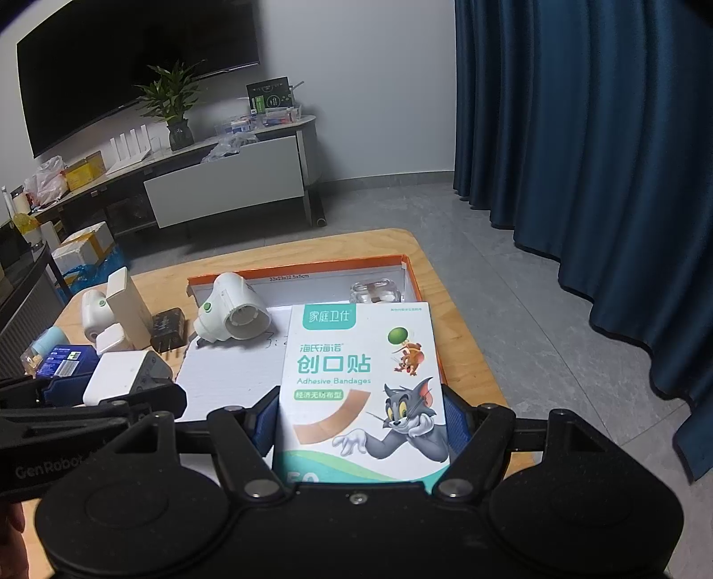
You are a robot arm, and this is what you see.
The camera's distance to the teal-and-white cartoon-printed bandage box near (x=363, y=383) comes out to 12.1 centimeters.
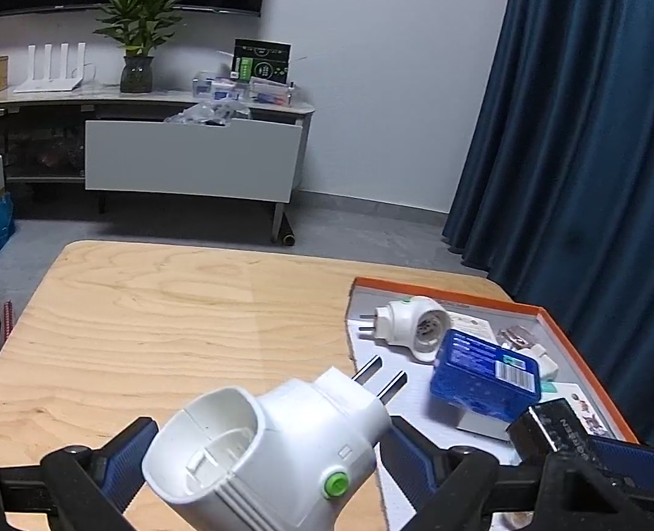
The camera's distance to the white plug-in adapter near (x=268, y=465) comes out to 10.3 centimeters.
